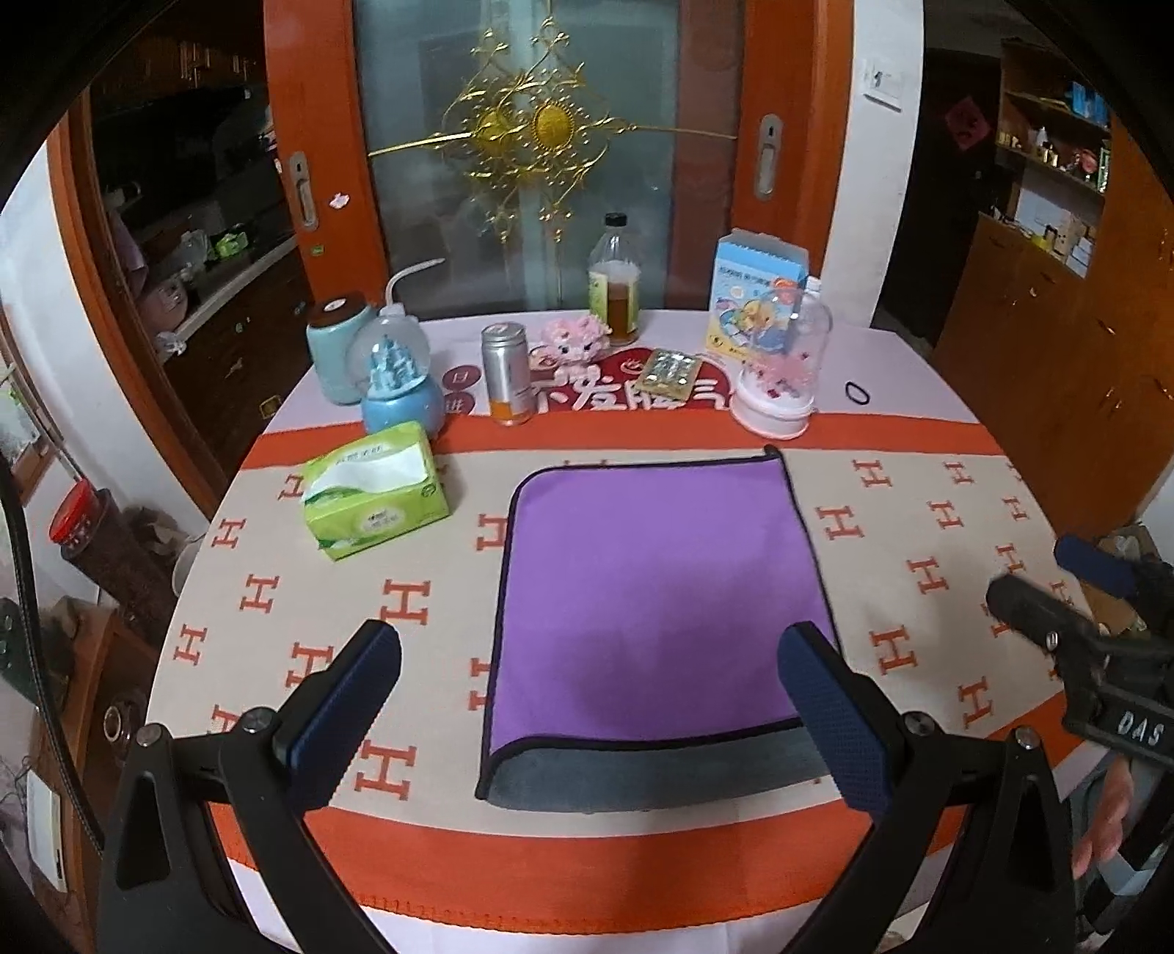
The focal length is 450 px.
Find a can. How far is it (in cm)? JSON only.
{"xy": [503, 343], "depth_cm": 45.8}
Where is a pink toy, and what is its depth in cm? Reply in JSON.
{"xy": [572, 343], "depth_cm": 54.6}
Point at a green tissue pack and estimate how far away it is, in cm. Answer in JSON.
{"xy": [368, 492], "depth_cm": 37.0}
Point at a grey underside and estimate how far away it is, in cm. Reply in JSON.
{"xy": [540, 780], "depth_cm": 25.5}
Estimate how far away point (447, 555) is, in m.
0.403
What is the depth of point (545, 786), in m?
0.252
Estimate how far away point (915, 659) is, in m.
0.313
